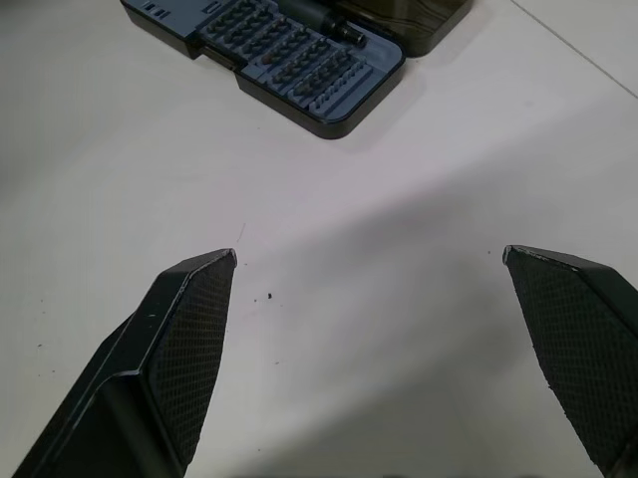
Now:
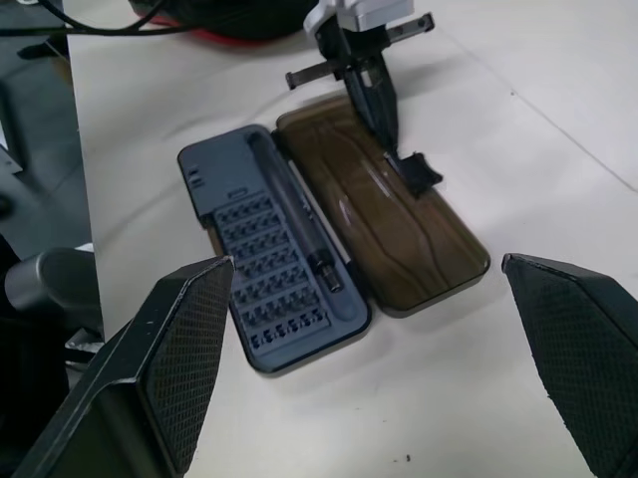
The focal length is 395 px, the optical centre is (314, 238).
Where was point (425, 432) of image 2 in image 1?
[292, 275]
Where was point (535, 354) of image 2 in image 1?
on the gripper
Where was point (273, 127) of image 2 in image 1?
out of view
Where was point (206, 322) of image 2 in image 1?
on the gripper
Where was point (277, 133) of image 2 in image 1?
out of view
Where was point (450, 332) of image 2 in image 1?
[329, 176]
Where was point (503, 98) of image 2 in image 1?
out of view
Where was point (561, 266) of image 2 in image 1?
on the gripper
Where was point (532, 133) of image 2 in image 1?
out of view
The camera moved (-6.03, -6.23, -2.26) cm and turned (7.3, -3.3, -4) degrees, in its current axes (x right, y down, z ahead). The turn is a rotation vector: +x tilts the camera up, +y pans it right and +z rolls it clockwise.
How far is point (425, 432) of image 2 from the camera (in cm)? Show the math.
Same point in image 1: (292, 275)
Lens distortion: small
With the camera's turn undone = (292, 275) rotated by (-7.3, 3.3, 4) degrees = (310, 326)
Disparity in x = 310 - 425 = -115 px
Pixels from centre = 310 - 314 = -4 px
Depth = (focal length × move right - pixels from centre × move ahead) / disparity = (395 × (-6.03) - (-4) × (-2.26)) / (-115) = (-2381.85 - 9.04) / (-115) = -2390.89 / (-115) = 20.8 cm
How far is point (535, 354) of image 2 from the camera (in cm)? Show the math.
Same point in image 1: it moves with the camera, so can't triangulate
Depth ≈ 8.9 cm
